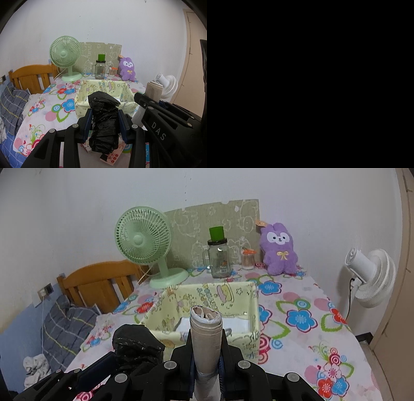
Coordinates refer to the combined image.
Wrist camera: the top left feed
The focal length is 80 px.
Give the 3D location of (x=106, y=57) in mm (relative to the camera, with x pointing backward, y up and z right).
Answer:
(-666, 288, 15)

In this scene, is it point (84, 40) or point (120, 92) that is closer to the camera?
point (120, 92)

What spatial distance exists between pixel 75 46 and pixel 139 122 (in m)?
0.484

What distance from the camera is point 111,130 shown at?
0.280 feet

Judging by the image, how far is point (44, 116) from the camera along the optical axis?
0.829ft

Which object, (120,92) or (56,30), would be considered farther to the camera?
(56,30)

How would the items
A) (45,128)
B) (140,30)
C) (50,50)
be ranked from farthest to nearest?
(140,30), (50,50), (45,128)

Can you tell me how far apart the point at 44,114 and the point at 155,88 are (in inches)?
15.13

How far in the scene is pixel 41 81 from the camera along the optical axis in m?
0.664

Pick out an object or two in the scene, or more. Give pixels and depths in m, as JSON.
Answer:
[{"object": "jar", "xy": [100, 69], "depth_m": 0.567}, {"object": "black bag roll", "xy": [104, 116], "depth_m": 0.102}]

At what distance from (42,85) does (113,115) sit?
91.4 cm

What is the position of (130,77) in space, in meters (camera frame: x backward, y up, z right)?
(-0.617, 0.105, 0.213)

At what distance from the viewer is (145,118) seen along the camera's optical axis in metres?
0.070

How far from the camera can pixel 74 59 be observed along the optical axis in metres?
0.451

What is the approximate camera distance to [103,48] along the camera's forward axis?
2.040ft

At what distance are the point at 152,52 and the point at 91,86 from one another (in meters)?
0.753

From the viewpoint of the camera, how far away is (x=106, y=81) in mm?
353

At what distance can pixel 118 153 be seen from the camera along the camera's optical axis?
167 mm
